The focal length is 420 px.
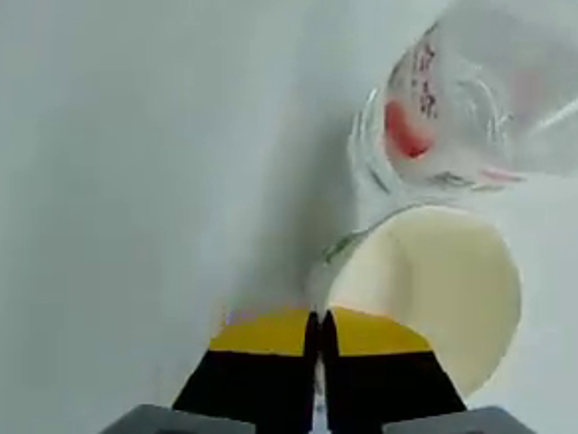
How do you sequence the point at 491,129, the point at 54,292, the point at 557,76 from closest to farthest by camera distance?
the point at 557,76, the point at 491,129, the point at 54,292

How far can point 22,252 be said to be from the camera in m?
0.180

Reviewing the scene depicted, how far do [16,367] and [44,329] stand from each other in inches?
1.24

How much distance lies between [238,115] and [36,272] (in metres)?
0.130

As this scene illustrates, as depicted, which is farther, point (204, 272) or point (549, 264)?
point (549, 264)

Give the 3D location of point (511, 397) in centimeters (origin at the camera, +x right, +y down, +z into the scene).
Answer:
(12.5, 11.4, 20.5)

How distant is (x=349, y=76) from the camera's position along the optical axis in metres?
0.204

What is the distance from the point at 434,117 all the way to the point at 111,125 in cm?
15.3

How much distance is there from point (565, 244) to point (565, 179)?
41mm

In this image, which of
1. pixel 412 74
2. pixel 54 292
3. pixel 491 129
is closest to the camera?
pixel 491 129

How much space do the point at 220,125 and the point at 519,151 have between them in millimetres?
142

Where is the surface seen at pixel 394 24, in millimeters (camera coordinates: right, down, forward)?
(59, -106, 210)

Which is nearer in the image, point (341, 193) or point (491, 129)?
point (491, 129)

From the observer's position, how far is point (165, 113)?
0.192m

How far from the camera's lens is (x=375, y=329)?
9.9 centimetres

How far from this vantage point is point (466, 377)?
12.0 centimetres

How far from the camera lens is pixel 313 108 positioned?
0.201 meters

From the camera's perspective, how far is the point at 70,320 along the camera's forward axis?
7.14 inches

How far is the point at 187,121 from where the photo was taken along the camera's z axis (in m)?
0.193

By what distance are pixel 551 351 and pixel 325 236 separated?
0.524ft

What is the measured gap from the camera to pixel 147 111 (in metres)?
0.191

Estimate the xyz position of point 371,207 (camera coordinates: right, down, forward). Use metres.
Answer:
(0.040, -0.004, 0.201)

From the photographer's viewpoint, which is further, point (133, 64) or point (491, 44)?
point (133, 64)
